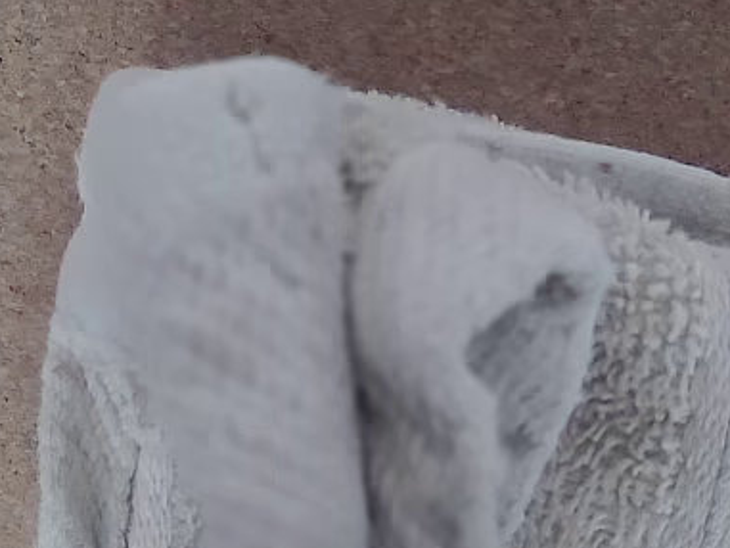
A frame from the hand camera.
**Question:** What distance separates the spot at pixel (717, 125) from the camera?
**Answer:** 16 centimetres.

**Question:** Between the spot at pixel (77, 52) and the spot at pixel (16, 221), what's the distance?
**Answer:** 3 centimetres.

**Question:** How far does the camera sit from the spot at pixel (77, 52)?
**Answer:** 15 centimetres.

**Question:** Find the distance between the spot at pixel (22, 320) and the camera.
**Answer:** 15 centimetres.

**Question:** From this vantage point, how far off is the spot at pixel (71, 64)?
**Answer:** 15 centimetres.

